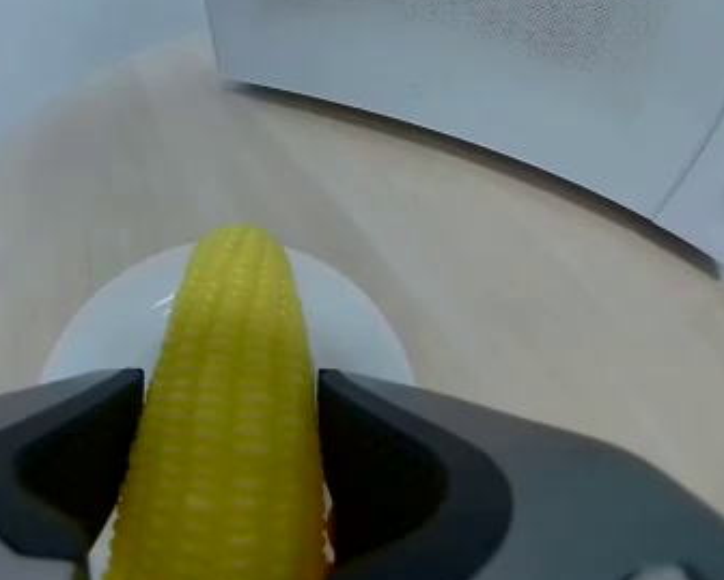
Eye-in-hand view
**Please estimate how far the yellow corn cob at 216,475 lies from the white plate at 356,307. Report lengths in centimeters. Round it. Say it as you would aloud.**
ten centimetres

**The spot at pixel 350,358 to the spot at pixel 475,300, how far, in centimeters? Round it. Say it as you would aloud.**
seven centimetres

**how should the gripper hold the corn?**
gently but firmly, by its sides

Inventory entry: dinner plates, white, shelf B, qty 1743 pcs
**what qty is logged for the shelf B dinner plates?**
The logged quantity is 1743 pcs.

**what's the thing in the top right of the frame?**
white boxy object with a dotted panel

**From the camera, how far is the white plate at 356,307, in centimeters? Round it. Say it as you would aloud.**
fifteen centimetres

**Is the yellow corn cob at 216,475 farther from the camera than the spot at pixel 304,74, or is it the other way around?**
the spot at pixel 304,74

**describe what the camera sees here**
A yellow corn cob sits between two dark gripper fingers over a white plate on a light wood-look surface, with a white boxy object behind.

